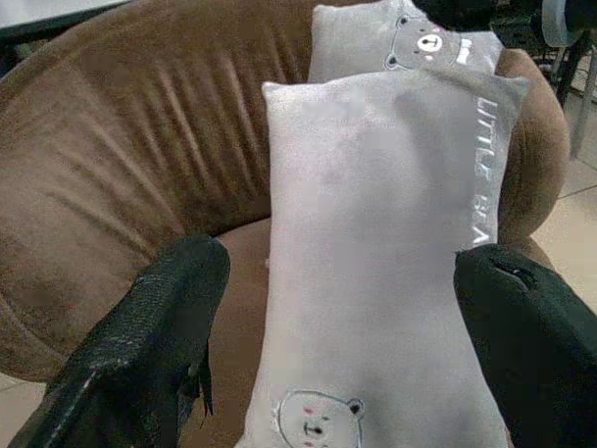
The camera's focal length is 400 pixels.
distance camera to pixel (182, 40) (inches): 25
distance camera to pixel (438, 143) (inches): 15
distance camera to pixel (185, 106) (inches): 25
distance camera to pixel (407, 174) (inches): 15
distance camera to pixel (550, 321) (inches): 3
distance camera to pixel (339, 372) (inches): 15
